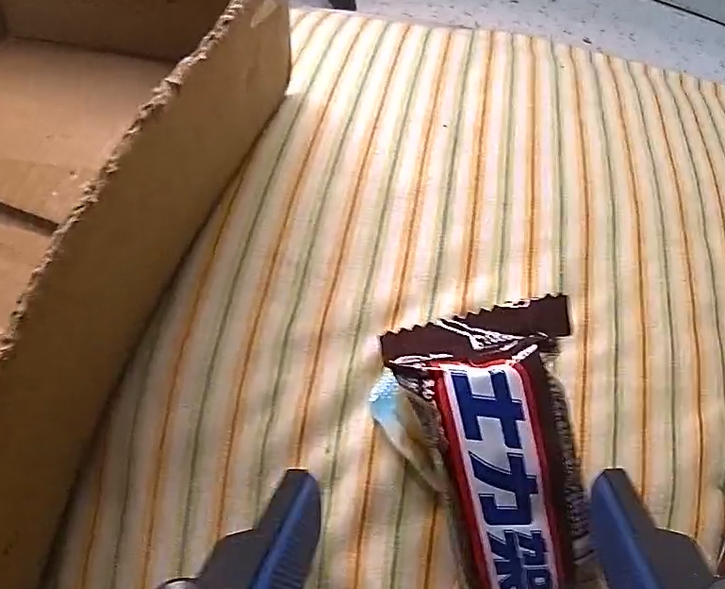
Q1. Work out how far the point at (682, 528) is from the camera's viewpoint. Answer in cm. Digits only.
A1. 13.0

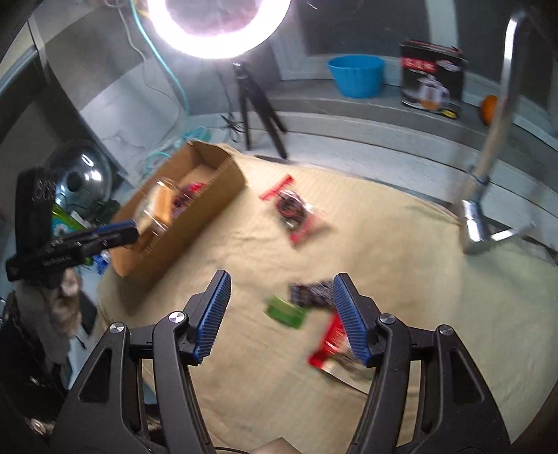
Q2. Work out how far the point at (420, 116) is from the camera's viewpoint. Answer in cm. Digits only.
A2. 27.8

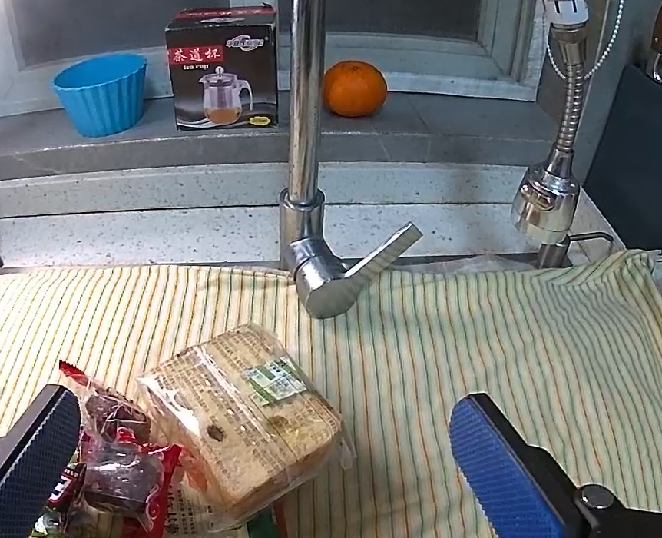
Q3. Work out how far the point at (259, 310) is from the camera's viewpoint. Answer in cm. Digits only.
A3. 37.1

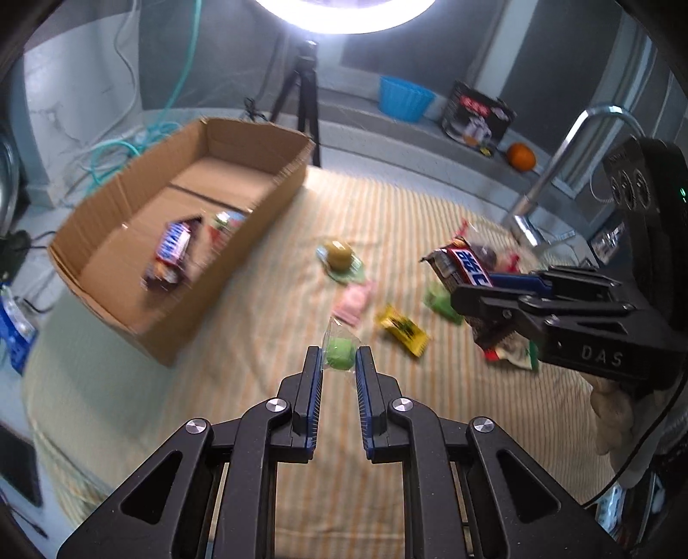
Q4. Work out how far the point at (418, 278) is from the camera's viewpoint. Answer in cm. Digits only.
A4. 25.9

